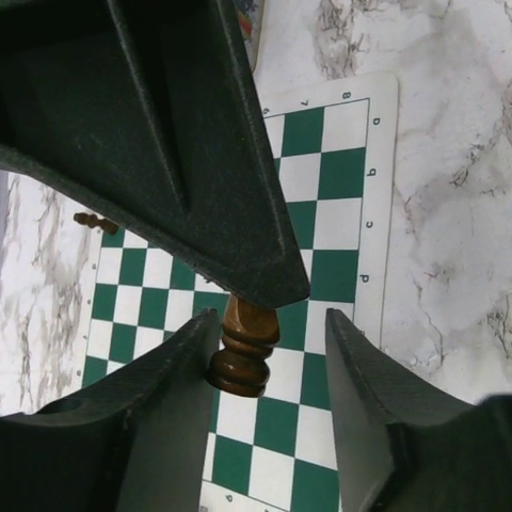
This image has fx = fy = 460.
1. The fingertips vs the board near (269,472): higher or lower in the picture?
higher
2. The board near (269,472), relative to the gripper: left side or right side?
left
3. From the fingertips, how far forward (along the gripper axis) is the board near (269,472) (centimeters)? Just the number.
1.7
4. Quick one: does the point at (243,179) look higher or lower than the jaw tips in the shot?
higher
